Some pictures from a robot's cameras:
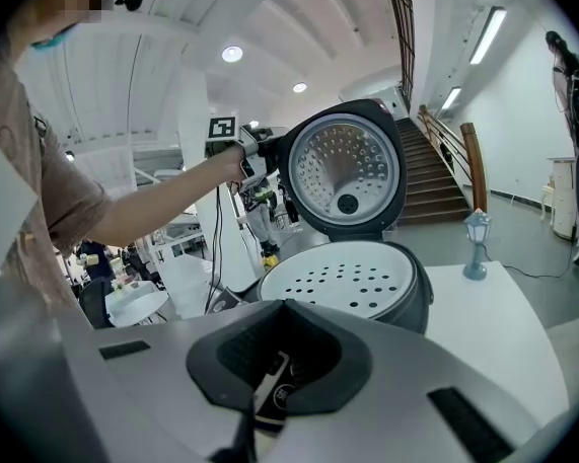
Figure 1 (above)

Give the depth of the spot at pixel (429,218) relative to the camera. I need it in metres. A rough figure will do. Approximately 1.8 meters.
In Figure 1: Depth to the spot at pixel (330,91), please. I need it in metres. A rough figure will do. The camera is 5.0 meters from the spot at pixel (330,91).
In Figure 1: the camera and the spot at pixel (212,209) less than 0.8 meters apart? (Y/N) N
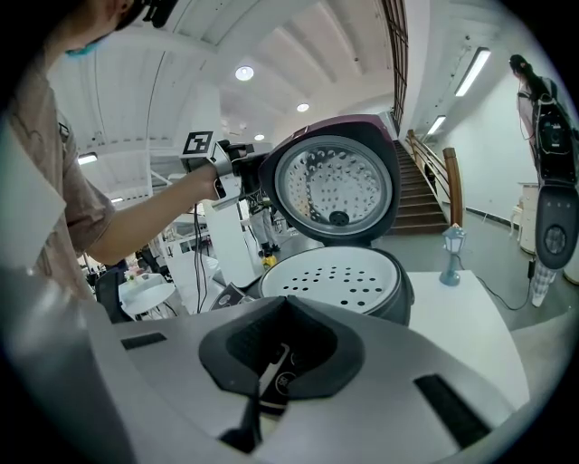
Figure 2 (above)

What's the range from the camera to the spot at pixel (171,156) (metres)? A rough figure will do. Close to 1.1 meters.
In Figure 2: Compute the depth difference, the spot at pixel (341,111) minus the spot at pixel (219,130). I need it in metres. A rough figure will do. Roughly 4.0 meters.
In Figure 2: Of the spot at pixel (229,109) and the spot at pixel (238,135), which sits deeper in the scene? The spot at pixel (238,135) is the farther one.
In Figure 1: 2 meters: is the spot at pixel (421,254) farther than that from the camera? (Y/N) N
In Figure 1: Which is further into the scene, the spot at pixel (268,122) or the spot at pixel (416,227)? The spot at pixel (268,122) sits farther back.
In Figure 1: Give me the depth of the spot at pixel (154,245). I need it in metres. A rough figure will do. 1.0 meters, roughly.
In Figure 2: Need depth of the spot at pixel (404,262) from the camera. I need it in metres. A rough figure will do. I'd say 1.3 meters.
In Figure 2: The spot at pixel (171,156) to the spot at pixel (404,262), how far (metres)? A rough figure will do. Roughly 2.9 meters.
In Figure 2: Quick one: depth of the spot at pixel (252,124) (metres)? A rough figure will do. It's about 6.0 meters away.
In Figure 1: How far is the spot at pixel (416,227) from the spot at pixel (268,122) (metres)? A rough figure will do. About 8.1 meters apart.
